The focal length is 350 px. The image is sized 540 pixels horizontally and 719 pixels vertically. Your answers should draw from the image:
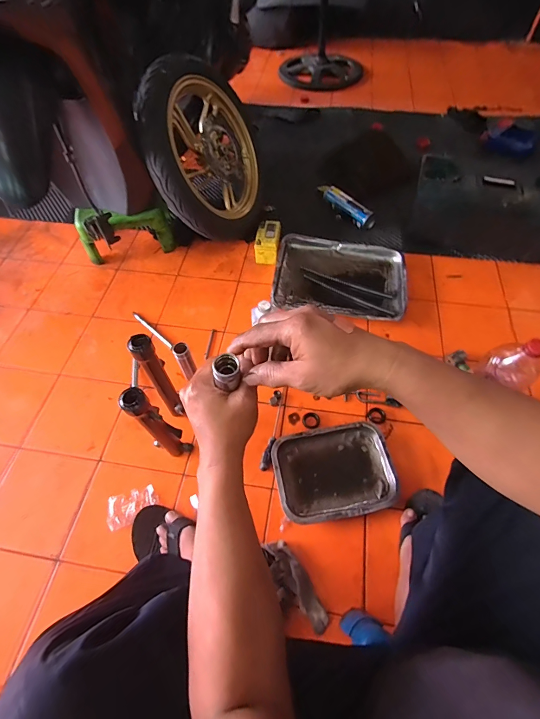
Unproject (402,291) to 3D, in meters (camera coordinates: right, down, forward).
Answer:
(0.387, -0.199, 1.008)

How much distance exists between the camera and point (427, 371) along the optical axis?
0.278 metres

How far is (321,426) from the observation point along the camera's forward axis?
2.712 feet

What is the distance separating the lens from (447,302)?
3.339 ft

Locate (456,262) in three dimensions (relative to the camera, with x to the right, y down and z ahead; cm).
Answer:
(58.0, -30.3, 107.8)

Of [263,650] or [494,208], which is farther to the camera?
[494,208]

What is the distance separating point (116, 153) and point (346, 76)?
68.91 inches

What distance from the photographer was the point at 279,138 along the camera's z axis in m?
1.713

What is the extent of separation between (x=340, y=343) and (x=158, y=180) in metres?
0.856

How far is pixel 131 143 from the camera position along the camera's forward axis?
854 millimetres

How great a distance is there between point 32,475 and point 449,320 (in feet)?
3.728

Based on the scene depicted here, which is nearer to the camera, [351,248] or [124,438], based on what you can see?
[124,438]

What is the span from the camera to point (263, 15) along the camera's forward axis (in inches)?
82.93

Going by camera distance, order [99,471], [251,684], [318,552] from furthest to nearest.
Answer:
[99,471]
[318,552]
[251,684]

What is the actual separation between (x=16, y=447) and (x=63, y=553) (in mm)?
282

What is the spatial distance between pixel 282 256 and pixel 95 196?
23.07 inches

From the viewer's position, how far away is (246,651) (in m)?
0.278

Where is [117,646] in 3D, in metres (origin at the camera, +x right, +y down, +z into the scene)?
(-0.128, 0.240, 0.289)

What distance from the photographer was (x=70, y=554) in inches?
27.36

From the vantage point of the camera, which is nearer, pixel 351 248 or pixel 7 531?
pixel 7 531

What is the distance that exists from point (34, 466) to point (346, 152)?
1349 millimetres

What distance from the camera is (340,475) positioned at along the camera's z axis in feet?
2.511

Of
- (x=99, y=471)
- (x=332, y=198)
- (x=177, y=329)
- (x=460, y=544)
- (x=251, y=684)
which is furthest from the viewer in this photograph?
(x=332, y=198)
